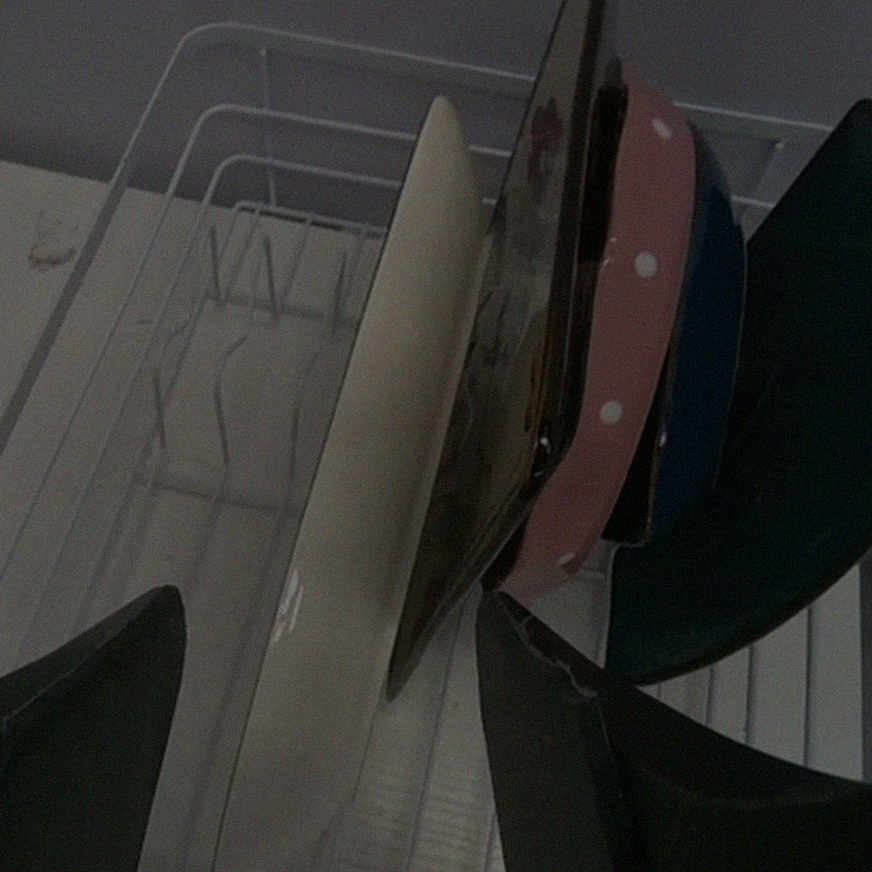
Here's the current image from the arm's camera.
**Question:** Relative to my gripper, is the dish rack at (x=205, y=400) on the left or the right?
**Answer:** Left.

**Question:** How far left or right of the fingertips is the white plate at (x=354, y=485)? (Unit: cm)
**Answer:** Right by 0.3 cm.

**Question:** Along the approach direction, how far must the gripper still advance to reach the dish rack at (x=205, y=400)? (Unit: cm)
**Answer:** 22.4 cm.

